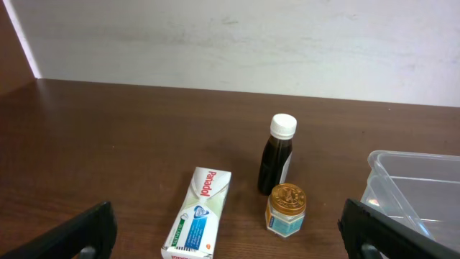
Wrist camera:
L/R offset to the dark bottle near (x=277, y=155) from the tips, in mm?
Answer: It's 59 millimetres right.
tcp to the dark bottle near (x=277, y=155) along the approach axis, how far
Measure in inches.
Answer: 7.1 inches along the approach axis.
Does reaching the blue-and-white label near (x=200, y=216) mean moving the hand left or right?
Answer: I'm going with left.
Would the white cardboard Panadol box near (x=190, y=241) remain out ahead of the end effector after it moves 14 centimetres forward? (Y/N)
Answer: N.
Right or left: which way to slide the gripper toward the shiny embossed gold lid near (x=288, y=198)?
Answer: Right, I think.
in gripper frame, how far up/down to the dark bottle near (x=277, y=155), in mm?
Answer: The up/down offset of the dark bottle near (x=277, y=155) from the tool axis, in the gripper's own frame, is 87 millimetres down.
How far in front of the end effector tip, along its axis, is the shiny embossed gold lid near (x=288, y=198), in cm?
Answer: I'd say 13.3 centimetres.
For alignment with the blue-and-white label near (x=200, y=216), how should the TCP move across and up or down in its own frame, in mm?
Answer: It's 33 millimetres left and 129 millimetres down in the gripper's frame.
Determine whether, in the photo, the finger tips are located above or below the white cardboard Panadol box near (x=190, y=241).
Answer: In the photo, the finger tips are above the white cardboard Panadol box near (x=190, y=241).
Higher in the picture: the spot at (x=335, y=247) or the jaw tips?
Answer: The jaw tips are higher in the picture.
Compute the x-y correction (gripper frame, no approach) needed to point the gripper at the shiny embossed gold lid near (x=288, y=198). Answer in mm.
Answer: Move 66 millimetres right and 114 millimetres down.
